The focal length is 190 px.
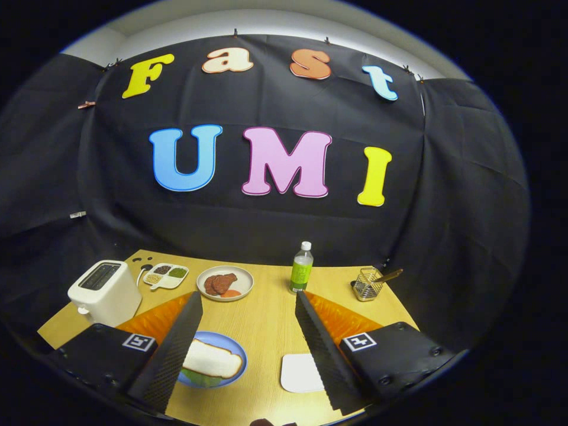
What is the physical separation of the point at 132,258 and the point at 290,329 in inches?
30.34

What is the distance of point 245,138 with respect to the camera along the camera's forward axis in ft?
2.258

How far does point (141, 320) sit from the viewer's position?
2.99 inches

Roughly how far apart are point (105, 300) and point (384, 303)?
0.824 m

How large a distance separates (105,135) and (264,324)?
3.960ft

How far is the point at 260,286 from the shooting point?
0.647 metres

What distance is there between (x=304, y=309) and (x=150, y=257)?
0.878 m

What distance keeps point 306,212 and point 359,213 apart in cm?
25.0

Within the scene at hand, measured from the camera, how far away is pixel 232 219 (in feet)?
2.555

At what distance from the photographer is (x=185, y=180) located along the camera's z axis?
28.13 inches

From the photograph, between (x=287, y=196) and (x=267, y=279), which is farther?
(x=287, y=196)

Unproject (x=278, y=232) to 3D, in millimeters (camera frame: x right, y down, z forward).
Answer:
(-22, 92, 812)

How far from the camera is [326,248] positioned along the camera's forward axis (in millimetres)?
858

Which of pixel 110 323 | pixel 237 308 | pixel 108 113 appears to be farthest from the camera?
pixel 108 113

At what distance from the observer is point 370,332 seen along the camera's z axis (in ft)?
0.243

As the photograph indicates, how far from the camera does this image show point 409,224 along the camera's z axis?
2.858 ft

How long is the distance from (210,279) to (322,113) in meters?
0.849

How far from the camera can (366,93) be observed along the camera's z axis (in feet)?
2.211

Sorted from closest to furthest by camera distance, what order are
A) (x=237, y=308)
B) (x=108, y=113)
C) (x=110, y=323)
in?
(x=110, y=323), (x=237, y=308), (x=108, y=113)

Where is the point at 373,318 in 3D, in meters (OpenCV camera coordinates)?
(0.302, 0.369, 0.481)

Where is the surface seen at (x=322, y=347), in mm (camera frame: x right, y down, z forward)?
(24, 80, 78)

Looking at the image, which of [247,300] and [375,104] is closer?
[247,300]
